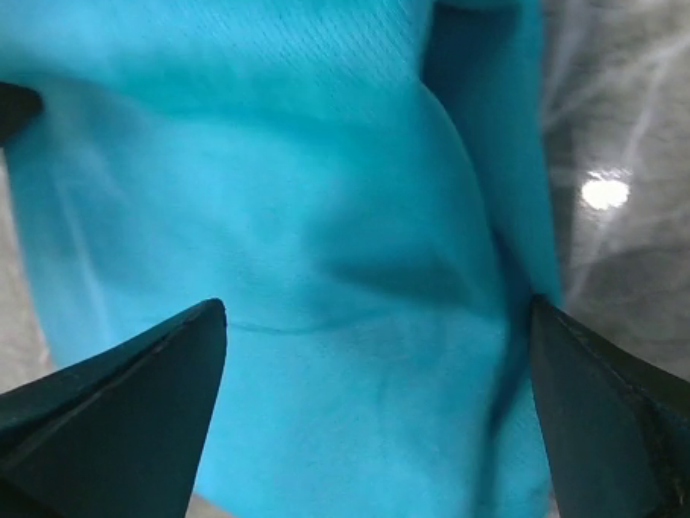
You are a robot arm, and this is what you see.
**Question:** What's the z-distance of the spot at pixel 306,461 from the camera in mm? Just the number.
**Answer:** 181

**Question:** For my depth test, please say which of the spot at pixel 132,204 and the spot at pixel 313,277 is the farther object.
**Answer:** spot at pixel 132,204

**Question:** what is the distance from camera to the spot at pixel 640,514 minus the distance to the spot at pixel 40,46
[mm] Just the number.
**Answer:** -95

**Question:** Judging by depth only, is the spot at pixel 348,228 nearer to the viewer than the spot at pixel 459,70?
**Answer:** No.

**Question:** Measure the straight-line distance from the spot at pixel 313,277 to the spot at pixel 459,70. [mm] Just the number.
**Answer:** 70

